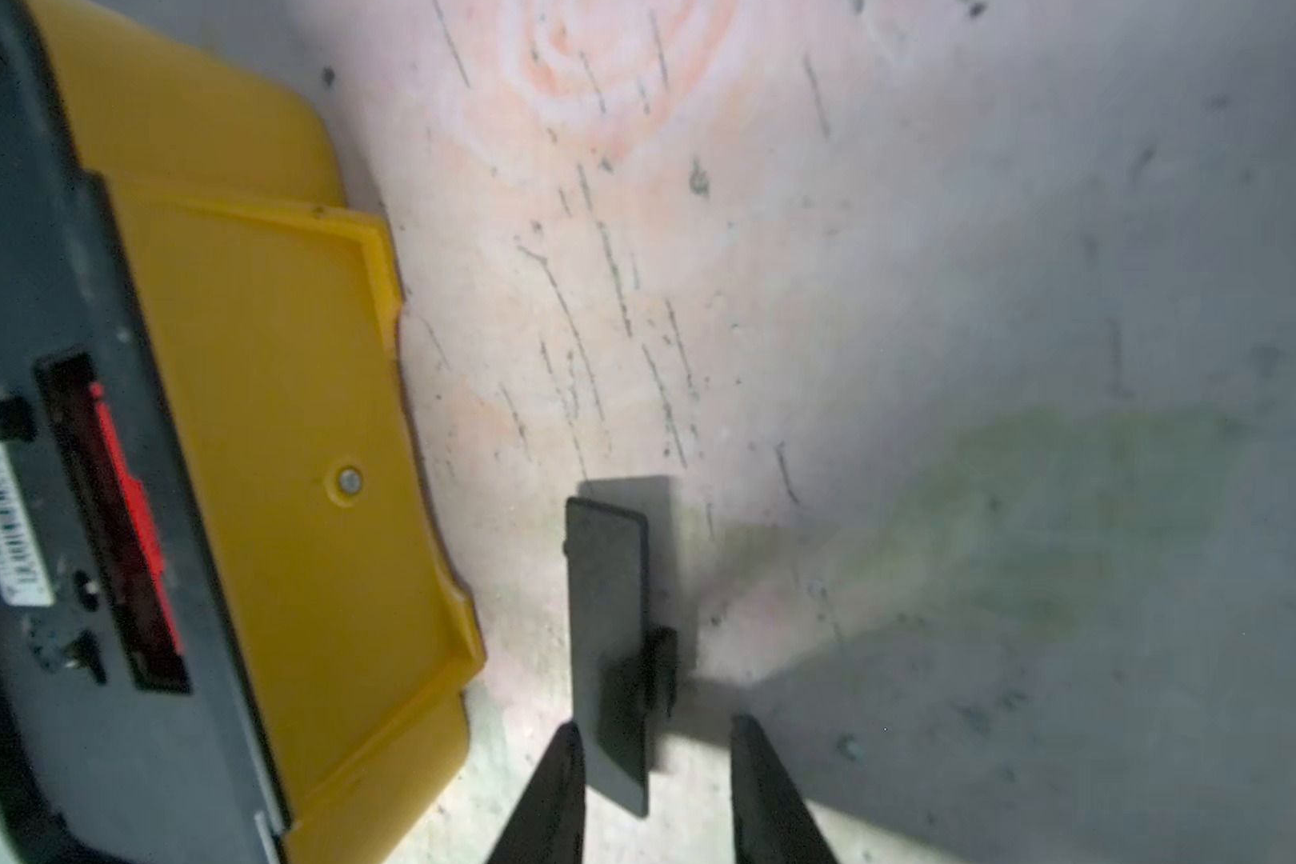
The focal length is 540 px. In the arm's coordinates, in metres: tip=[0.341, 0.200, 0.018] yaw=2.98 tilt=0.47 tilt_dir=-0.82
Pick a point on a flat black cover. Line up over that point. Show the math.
Flat black cover: pixel (610, 604)
Spot straight below the gripper: (649, 738)
Offset right in the image: about -0.008 m
Offset up in the image: about 0.022 m
Image right, in the arm's axes = (cos(yaw), sin(yaw)) = (cos(2.98), sin(2.98)) = (-0.987, 0.161)
Image up, in the arm's axes = (-sin(yaw), cos(yaw)) = (-0.161, -0.987)
Move = offset right * image right + offset up * image up = -0.008 * (-0.987, 0.161) + 0.022 * (-0.161, -0.987) = (0.004, -0.023) m
New position = tip + move = (0.341, 0.200) + (0.004, -0.023) = (0.345, 0.177) m
Distance to move = sqrt(0.004^2 + (-0.023)^2) = 0.023 m
Already lined up (within 0.02 m)? 0.023 >= 0.02, so no
